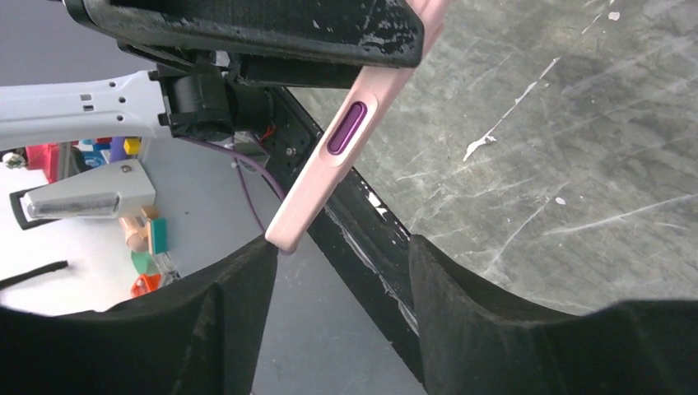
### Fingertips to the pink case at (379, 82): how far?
2.7 in

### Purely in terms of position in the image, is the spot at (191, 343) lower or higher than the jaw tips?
lower

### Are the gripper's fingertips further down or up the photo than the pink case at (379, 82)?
down

